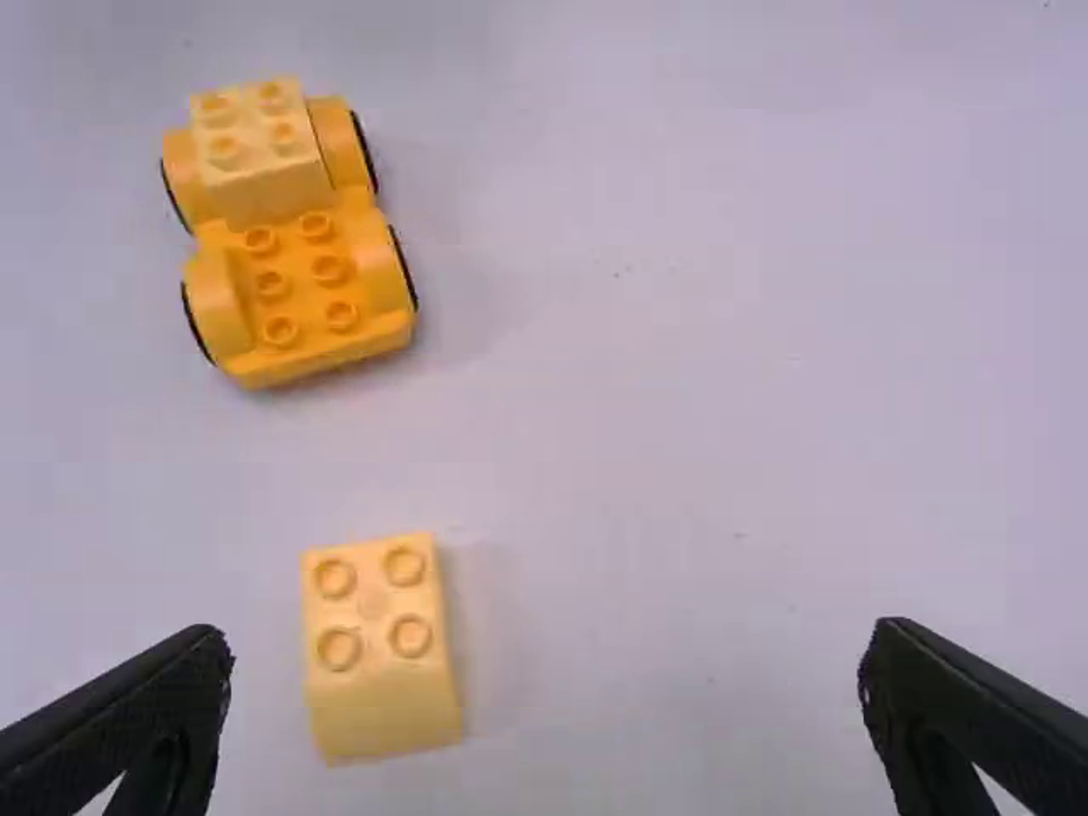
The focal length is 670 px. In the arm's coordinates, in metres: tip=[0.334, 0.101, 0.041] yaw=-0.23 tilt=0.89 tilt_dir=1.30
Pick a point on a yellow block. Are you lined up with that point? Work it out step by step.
Yellow block: at (303, 296)
Spot straight below the gripper: (533, 690)
Offset right in the image ≈ -0.067 m
Offset up in the image ≈ 0.101 m
Image right, in the arm's axes = (cos(yaw), sin(yaw)) = (cos(-0.23), sin(-0.23)) = (0.974, -0.228)
Image up, in the arm's axes = (-sin(yaw), cos(yaw)) = (0.228, 0.974)
Move = offset right · image right + offset up · image up = -0.067 · (0.974, -0.228) + 0.101 · (0.228, 0.974) = (-0.042, 0.114) m
Goal = tip + move = (0.334, 0.101) + (-0.042, 0.114) = (0.292, 0.215) m
Length of the move = √((-0.042)² + 0.114²) = 0.121 m
Lined up (within 0.02 m)? 0.121 ≥ 0.02, so no
